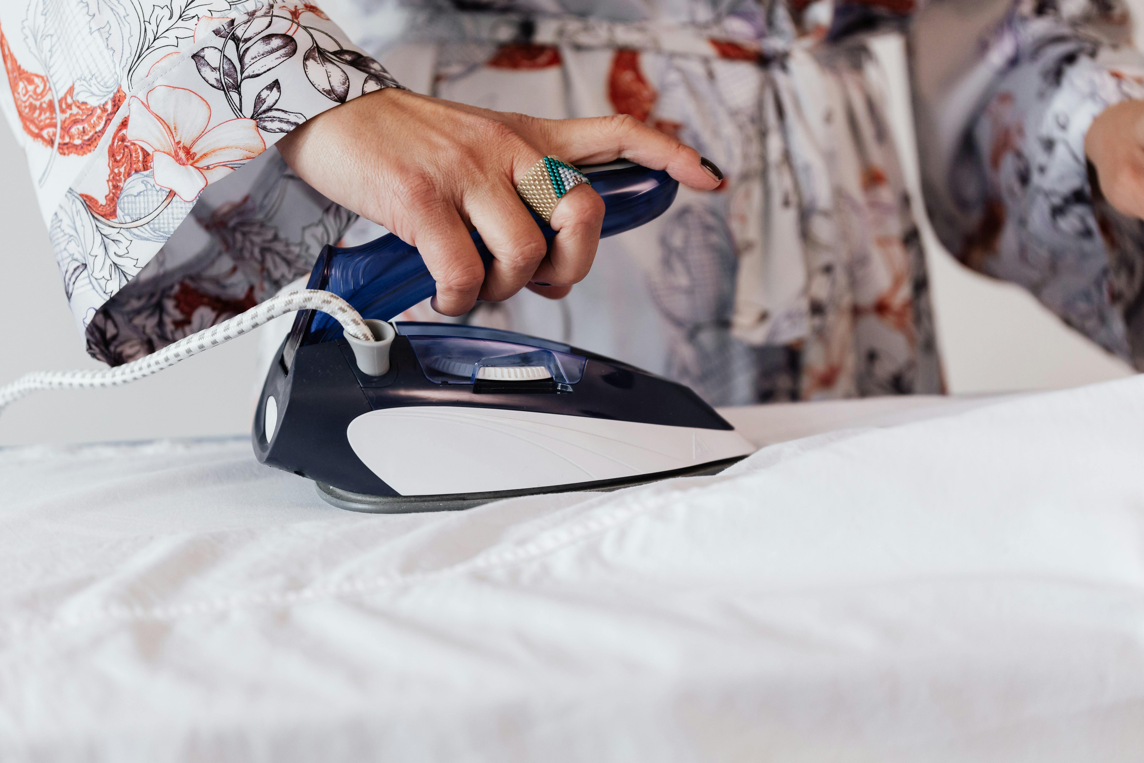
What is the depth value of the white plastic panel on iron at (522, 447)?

Approximately 40.3 cm.

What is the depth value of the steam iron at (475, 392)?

Approximately 40.6 cm.

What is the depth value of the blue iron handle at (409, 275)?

Approximately 41.5 cm.

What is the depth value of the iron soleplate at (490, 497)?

Approximately 40.2 cm.

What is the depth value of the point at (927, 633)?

Approximately 24.2 cm.

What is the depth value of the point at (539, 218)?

Approximately 39.5 cm.

